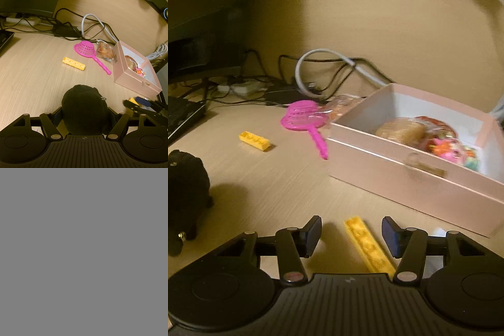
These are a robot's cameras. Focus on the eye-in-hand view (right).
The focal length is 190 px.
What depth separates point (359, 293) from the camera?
4.7 cm

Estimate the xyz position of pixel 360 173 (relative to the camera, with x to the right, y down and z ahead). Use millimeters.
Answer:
(26, 5, 198)

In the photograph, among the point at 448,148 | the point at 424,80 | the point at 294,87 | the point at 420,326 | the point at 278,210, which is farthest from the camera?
the point at 294,87

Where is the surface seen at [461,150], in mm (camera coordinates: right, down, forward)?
(158, -24, 208)

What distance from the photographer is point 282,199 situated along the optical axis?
19.8cm

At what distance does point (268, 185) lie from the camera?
8.43 inches

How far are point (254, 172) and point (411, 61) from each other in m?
0.32

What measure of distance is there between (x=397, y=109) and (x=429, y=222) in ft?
0.73

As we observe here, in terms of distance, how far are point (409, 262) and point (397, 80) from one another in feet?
1.15

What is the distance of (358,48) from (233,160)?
0.990 feet

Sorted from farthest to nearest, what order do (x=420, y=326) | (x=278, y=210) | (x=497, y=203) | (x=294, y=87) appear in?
(x=294, y=87) → (x=278, y=210) → (x=497, y=203) → (x=420, y=326)

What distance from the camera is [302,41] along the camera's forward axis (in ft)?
1.20

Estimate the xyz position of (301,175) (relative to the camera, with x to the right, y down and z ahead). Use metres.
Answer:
(-0.041, 0.008, 0.227)

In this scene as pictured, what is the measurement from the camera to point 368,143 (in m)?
0.17

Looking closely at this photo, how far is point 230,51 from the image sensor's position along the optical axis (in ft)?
0.97

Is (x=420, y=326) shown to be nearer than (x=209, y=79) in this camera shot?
Yes

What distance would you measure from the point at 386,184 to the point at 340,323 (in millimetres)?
159

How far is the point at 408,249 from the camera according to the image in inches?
2.82

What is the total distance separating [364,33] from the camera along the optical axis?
302 millimetres

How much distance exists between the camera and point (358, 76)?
0.36 meters

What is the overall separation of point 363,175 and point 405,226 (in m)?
0.07

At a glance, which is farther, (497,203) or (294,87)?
(294,87)

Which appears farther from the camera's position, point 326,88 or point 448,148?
point 326,88
